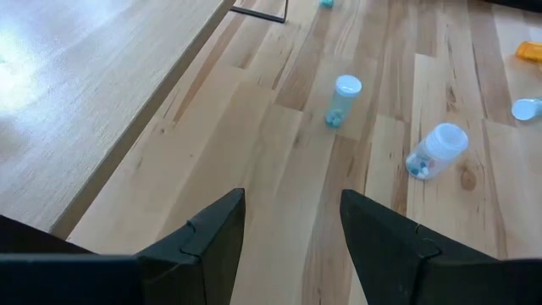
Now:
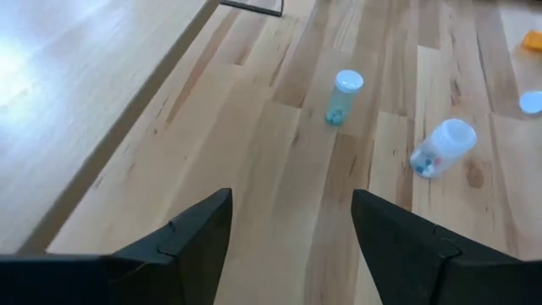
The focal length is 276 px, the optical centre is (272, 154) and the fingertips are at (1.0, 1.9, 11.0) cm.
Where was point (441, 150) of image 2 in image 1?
[435, 153]
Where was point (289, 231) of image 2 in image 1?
[289, 229]
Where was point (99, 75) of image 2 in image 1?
[118, 76]
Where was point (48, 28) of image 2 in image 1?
[71, 32]
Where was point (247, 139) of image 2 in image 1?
[251, 139]
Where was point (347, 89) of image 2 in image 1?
[347, 94]
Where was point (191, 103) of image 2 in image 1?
[197, 104]
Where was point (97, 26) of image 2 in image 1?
[117, 31]
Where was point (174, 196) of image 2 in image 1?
[179, 193]
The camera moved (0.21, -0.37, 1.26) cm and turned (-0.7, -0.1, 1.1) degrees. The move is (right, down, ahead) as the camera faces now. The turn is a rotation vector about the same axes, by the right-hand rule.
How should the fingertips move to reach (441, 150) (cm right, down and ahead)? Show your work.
Same point in image 1: (435, 153)
Lens distortion: small
Without the rotation = (435, 153) rotated by (0.7, 0.1, -1.1) degrees = (436, 146)
Parallax in x = 436 - 441 = -5 px, too small to triangulate
Depth: about 25.0 cm
Right of the camera: about 15.5 cm
Down from the camera: about -0.4 cm
From the fingertips = (right, down, depth) - fingertips = (15.5, -0.4, 25.0) - (1.0, 1.9, 11.0) = (14.5, -2.3, 14.0) cm
Between the fingers? no
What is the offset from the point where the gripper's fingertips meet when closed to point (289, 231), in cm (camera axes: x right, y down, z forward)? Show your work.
Same point in image 1: (289, 229)
Lens distortion: small
Without the rotation = (289, 229) rotated by (0.7, 0.1, -1.1) degrees = (291, 225)
Parallax in y = 225 - 231 = -6 px, too small to triangulate
Depth: about 25.0 cm
Right of the camera = (x - centre x) * depth / focal length = (289 - 272) * 25.0 / 276 = 1.5 cm
Down from the camera = (y - centre y) * depth / focal length = (231 - 154) * 25.0 / 276 = 7.0 cm
From the fingertips = (right, down, depth) - fingertips = (1.5, 7.0, 25.0) - (1.0, 1.9, 11.0) = (0.5, 5.1, 14.0) cm
Between the fingers? no
